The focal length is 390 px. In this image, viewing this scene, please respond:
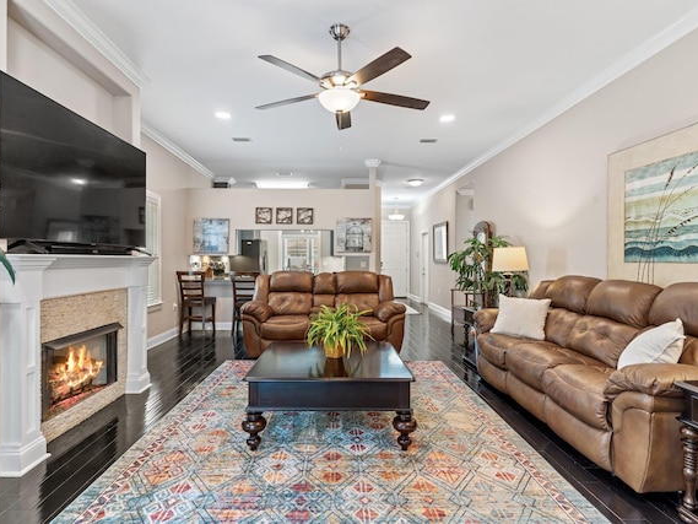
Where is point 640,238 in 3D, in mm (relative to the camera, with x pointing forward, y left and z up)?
(3202, -2358, 188)

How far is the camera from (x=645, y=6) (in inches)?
105

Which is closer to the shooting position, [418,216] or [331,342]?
[331,342]

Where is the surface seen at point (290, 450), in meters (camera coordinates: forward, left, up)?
(2.49, 0.38, -1.22)

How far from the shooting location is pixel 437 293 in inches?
357

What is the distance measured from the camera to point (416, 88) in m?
3.97

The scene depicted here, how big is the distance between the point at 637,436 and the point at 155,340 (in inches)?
209

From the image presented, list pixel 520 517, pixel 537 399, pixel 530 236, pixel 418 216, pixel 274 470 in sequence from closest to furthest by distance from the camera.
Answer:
pixel 520 517 → pixel 274 470 → pixel 537 399 → pixel 530 236 → pixel 418 216

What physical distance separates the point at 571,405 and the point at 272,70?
3472mm

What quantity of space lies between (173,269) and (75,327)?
3.28 metres

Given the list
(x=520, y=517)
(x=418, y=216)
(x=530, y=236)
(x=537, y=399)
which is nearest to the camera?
(x=520, y=517)

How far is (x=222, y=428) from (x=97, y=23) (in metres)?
3.10

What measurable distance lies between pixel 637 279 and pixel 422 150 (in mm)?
3662

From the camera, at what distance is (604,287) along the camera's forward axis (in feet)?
10.5

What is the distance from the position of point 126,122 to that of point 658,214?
14.9 ft

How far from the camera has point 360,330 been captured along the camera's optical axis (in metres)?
3.11

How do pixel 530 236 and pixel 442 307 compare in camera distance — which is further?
pixel 442 307

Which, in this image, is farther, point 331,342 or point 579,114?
point 579,114

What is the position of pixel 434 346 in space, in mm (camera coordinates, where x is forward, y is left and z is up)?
(5453, -1192, -1182)

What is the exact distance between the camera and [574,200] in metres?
4.13

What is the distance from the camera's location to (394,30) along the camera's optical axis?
115 inches

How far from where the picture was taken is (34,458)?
2288mm

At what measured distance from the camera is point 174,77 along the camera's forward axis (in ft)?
11.9
